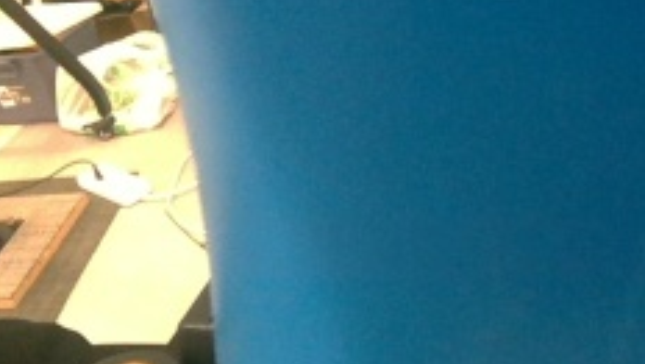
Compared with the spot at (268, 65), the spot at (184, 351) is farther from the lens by 4.3 cm.
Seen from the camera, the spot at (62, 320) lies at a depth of 136.6 cm.
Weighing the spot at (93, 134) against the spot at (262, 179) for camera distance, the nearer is the spot at (262, 179).
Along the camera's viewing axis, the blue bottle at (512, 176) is 4.4 cm out.
